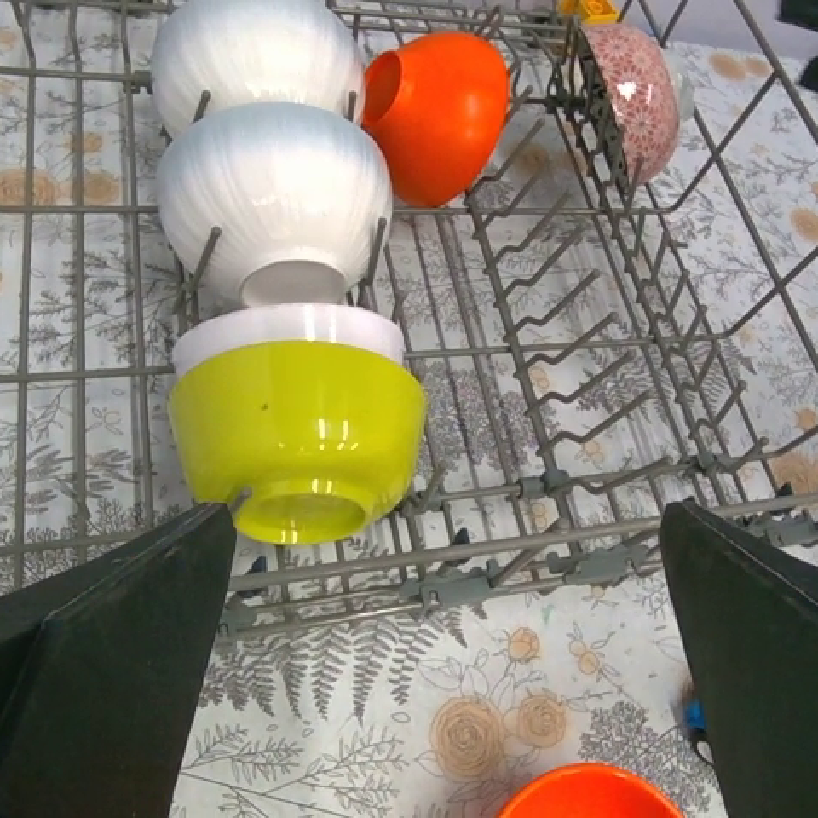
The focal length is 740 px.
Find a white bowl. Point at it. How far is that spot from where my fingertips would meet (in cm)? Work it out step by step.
Where the fingertips would meet: pixel (451, 509), depth ≈ 14.9 cm
White bowl: pixel (275, 171), depth ≈ 32.6 cm
Ahead = object depth - fingertip depth = 32.6 - 14.9 = 17.7 cm
Right of the fingertips ≈ -8.1 cm
Down from the fingertips ≈ -12.8 cm
Distance = √(ahead² + right² + down²) = √(17.7² + (-8.1)² + (-12.8)²) = 23.3 cm
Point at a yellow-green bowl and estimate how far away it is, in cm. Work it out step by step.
Location: (295, 409)
Opposite edges: (178, 443), (418, 443)
Size in pixels = 418 - 178 = 240 px
Physical size ≈ 9.7 cm
Depth = focal length · physical size / size in pixels = 740 · 9.7 / 240 = 29.9 cm
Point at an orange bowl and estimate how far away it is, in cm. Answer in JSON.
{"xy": [435, 106], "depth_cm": 43.0}
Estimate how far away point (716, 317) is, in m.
0.559
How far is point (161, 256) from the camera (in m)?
0.449
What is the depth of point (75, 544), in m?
0.325
